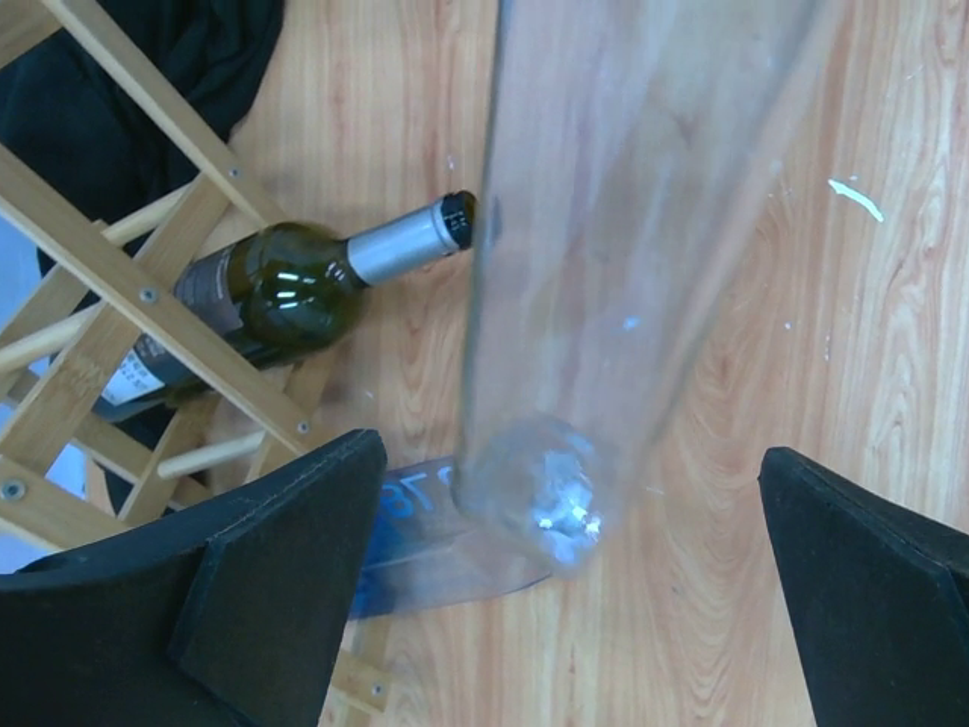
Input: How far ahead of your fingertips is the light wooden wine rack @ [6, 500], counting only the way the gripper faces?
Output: around 2.5 centimeters
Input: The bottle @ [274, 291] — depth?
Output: around 34.2 centimeters
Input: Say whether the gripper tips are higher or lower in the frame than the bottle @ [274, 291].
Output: lower
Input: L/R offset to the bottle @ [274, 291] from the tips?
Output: left by 15.9 centimeters
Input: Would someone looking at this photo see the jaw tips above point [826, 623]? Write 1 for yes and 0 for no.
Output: 1
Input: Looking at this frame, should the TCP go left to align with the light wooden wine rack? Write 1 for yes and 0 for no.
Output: 1
